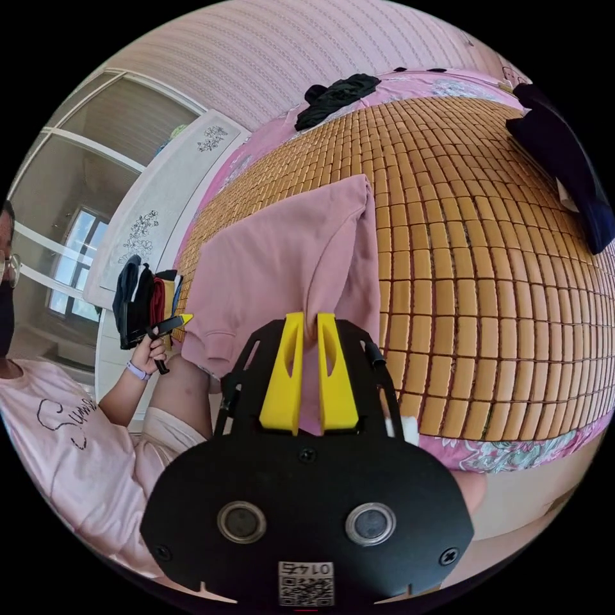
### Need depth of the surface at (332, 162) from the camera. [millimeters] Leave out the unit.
341

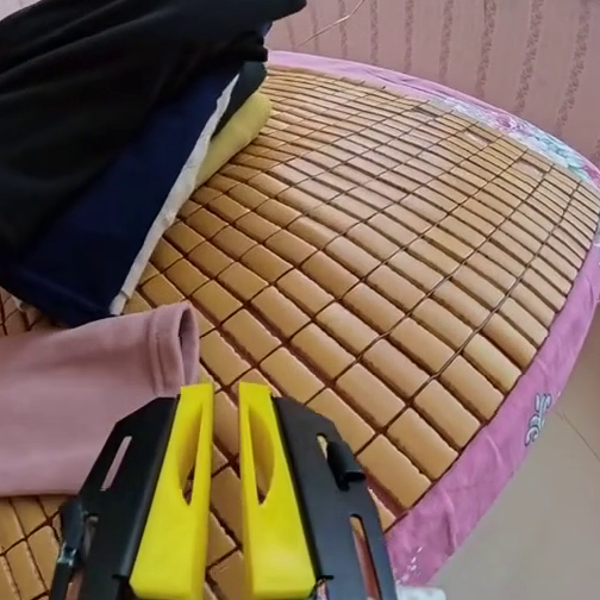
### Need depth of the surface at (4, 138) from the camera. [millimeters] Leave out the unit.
152

